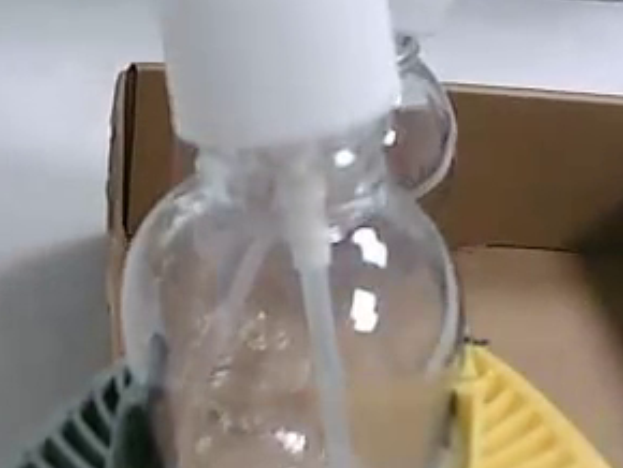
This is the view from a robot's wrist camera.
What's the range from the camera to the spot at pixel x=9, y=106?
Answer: Approximately 12.4 inches.
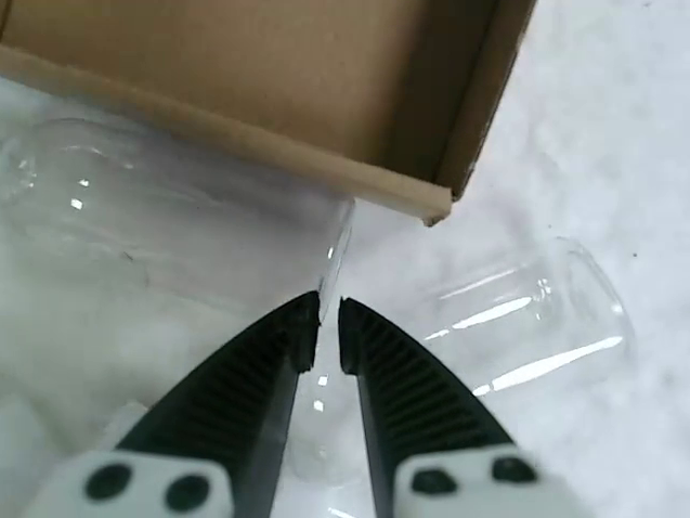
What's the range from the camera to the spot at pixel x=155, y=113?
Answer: Approximately 4.4 inches.
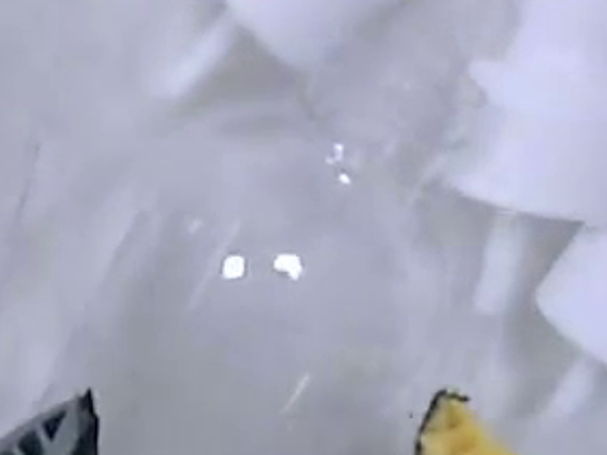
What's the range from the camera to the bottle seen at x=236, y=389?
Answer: Approximately 6.5 inches.
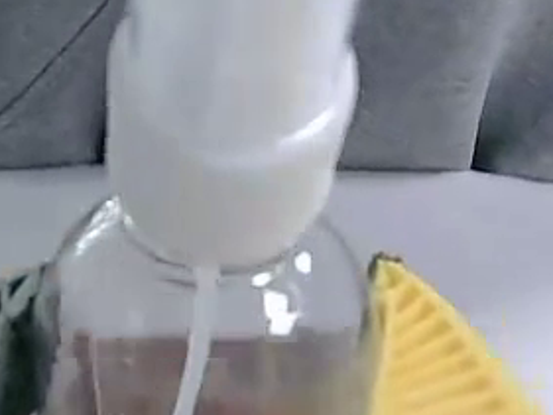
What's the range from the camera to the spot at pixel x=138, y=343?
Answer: Approximately 3.9 inches.
